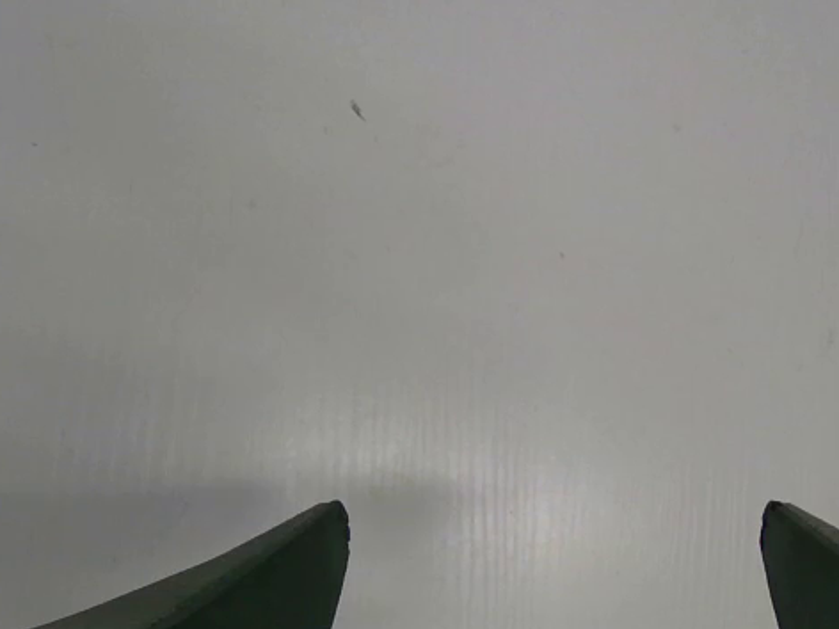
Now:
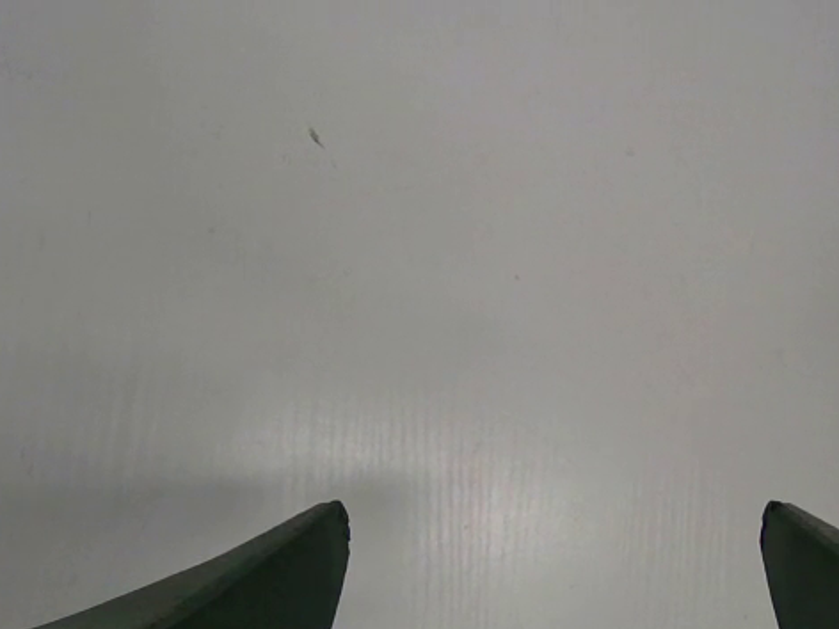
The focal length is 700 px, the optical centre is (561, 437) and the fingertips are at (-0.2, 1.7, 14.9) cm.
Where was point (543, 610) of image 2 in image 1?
[591, 599]
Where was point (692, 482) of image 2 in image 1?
[740, 472]
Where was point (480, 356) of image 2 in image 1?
[517, 345]
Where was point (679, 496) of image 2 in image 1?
[728, 486]
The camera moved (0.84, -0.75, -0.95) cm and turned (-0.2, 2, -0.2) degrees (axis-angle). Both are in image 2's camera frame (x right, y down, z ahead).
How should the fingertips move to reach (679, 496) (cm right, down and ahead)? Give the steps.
Same point in image 1: (728, 486)
Lens distortion: small
Corrected for the turn = (728, 486) rotated by (0.2, -2, 0.2) degrees = (702, 484)
Disparity in x = 702 − 679 = 23 px
Pixels from centre = 702 − 561 = 141 px
Depth = (focal length × move right − pixels from centre × move ahead) / disparity = (700 × 0.84 − 141 × (-0.95)) / 23 = (588 − (-133.95)) / 23 = 721.95 / 23 = 31.4 cm
Right of the camera = (x − centre x) × depth / focal length = (679 − 561) × 31.4 / 700 = 5.3 cm
Down from the camera = (y − centre y) × depth / focal length = (496 − 437) × 31.4 / 700 = 2.6 cm
From the fingertips = (right, down, depth) − fingertips = (5.3, 2.6, 31.4) − (-0.2, 1.7, 14.9) = (5.5, 0.9, 16.5) cm
Between the fingers? no
